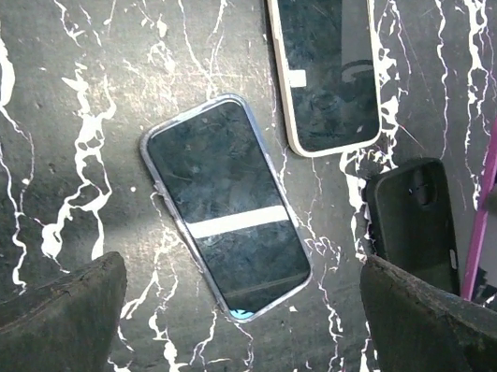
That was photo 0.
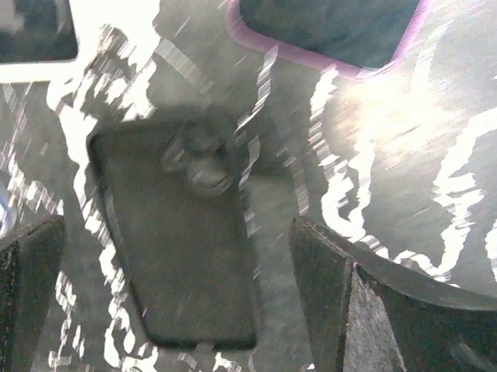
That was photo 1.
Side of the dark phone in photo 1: left.
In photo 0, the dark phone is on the right.
